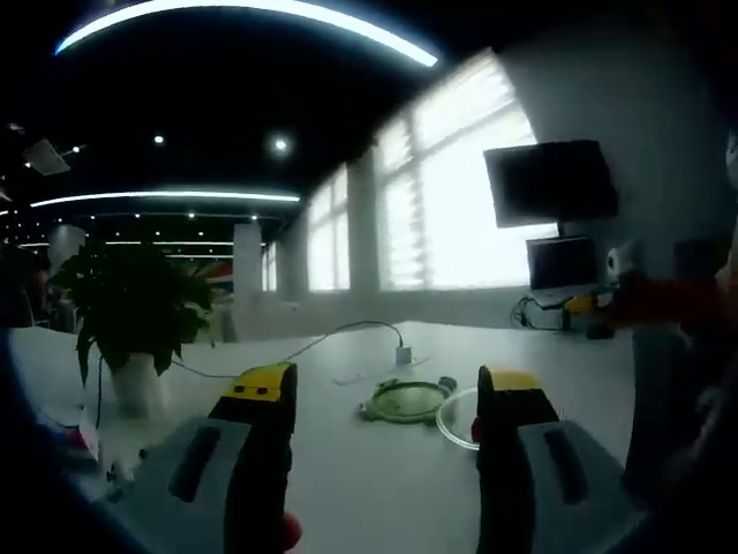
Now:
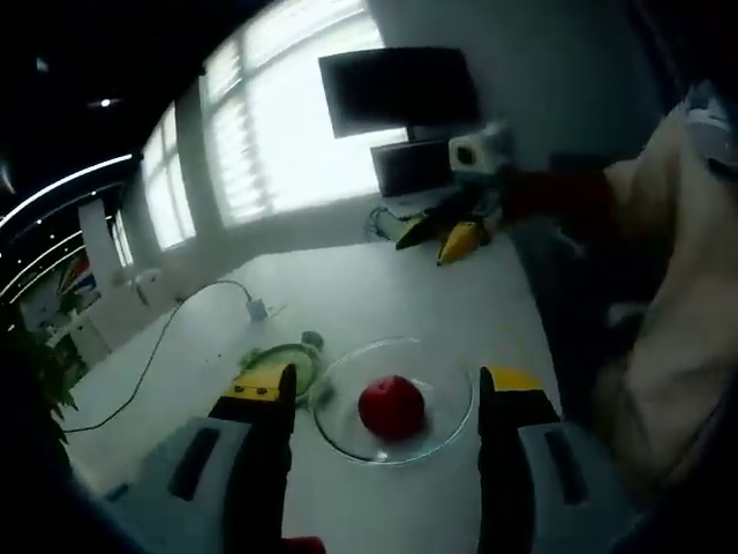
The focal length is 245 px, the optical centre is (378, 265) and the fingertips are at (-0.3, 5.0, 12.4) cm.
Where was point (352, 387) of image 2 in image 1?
[468, 415]
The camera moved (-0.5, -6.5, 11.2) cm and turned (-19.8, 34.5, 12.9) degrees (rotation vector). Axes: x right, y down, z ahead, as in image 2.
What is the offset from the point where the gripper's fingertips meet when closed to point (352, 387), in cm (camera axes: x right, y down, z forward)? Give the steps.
In image 1: (468, 415)
Lens distortion: too large to triangulate
Estimated depth ≈ 30.2 cm
Right of the camera ≈ -3.6 cm
Down from the camera ≈ 16.5 cm
Offset = (right, down, depth) − fingertips = (-3.6, 16.5, 30.2) − (-0.3, 5.0, 12.4) = (-3.3, 11.5, 17.8) cm
Would the fingertips close on that exact spot? no
